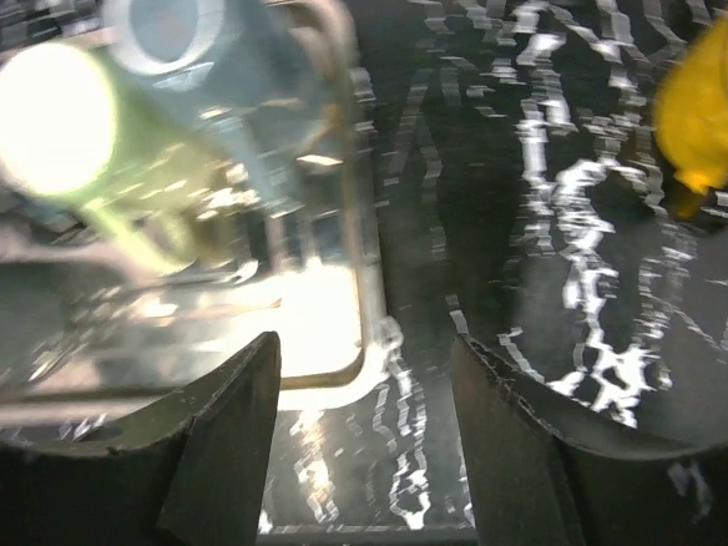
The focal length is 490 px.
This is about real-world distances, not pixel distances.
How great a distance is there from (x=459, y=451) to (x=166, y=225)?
0.229 meters

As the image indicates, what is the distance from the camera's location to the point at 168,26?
20.4cm

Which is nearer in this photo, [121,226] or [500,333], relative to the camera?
[121,226]

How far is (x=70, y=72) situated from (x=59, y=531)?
25.1 cm

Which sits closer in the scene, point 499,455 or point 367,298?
point 499,455

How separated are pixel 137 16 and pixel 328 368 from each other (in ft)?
0.697

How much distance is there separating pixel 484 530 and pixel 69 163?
24.4cm

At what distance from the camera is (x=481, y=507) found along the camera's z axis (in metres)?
0.108

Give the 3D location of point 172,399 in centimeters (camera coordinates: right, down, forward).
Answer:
(-3.7, 2.5, 9.5)

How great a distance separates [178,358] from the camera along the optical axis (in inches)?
13.23

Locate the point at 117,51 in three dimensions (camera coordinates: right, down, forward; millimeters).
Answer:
(-105, -94, 209)

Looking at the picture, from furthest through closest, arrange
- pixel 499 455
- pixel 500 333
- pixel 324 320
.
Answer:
pixel 324 320
pixel 500 333
pixel 499 455

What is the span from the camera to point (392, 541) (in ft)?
1.031

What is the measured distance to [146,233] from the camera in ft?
0.911

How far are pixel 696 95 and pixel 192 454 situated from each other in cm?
25.3

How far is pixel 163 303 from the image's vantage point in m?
0.336

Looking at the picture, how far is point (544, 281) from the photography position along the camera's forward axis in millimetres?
285

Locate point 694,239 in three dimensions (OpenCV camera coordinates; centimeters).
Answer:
(18.5, -1.8, 26.7)

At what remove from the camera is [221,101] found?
219 millimetres

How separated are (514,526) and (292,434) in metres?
0.259

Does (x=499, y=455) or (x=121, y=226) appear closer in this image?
(x=499, y=455)

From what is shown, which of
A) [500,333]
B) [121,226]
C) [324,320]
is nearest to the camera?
[121,226]

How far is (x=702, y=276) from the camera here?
0.877 feet
